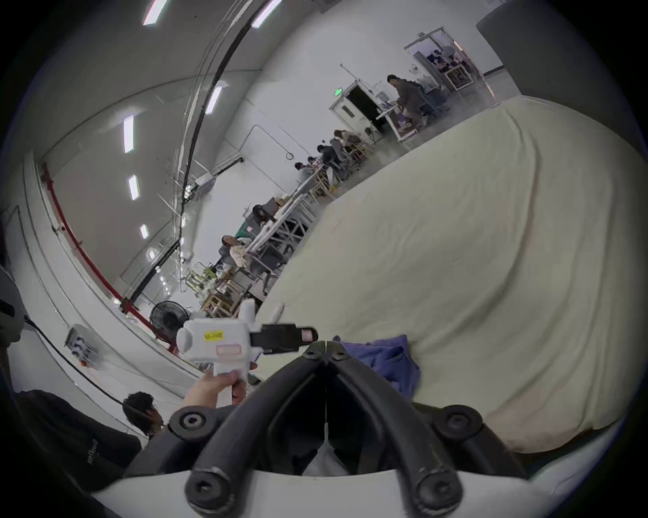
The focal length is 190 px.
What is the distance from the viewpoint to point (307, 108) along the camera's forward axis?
5.66 meters

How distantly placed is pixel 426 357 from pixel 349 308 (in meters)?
0.30

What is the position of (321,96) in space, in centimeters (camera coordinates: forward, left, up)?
(520.0, 8.8, 575.8)

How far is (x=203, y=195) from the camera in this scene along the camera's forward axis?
19.573 feet

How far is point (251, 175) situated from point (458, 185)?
396.89 inches

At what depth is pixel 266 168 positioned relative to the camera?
8326mm

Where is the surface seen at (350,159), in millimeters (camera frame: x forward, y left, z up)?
(4527, -688, 2584)

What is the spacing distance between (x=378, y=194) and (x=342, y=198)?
23.16 inches

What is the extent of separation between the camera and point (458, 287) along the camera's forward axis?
33.2cm

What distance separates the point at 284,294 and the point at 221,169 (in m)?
8.81

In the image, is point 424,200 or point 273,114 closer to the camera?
point 424,200

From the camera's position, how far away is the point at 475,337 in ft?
0.80

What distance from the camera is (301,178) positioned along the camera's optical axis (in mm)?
4924

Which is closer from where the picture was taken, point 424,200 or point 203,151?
point 424,200

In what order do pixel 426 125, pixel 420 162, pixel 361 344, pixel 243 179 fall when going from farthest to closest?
pixel 243 179
pixel 426 125
pixel 420 162
pixel 361 344

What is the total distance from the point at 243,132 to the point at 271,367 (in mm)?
9642

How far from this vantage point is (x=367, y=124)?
5598 millimetres

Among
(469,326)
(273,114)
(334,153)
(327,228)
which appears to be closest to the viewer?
(469,326)

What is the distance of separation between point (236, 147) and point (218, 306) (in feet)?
25.45

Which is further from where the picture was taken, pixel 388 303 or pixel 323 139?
pixel 323 139

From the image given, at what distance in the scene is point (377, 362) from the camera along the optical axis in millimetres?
332

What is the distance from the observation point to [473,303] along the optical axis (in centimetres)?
28.5

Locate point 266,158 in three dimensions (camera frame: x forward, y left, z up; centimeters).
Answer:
(787.6, 265.1, 466.5)
